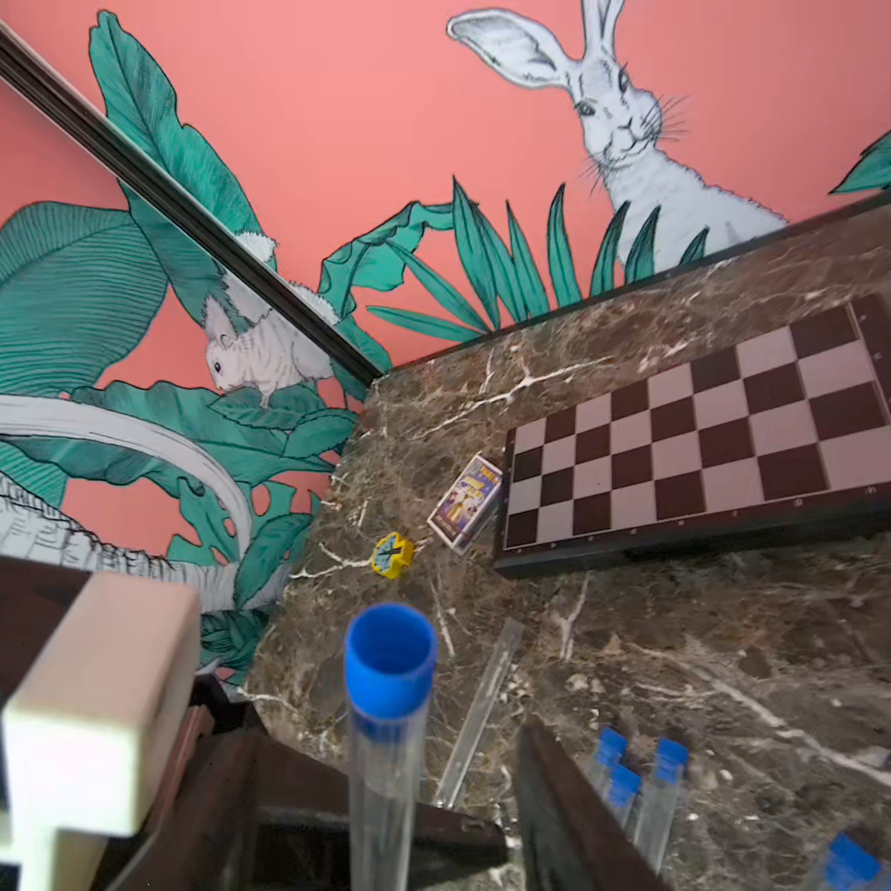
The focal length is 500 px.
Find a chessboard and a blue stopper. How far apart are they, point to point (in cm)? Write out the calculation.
Chessboard: at (773, 443), depth ≈ 31.9 cm
Blue stopper: at (669, 768), depth ≈ 29.1 cm
Offset across the image ≈ 19.6 cm
Depth offset = 31.9 − 29.1 = 2.8 cm
Total distance = √(offset across the image² + depth offset²) = √(19.6² + 2.8²) = 19.8 cm
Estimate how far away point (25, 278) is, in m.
0.62
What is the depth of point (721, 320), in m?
0.43
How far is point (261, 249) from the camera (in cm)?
76.7
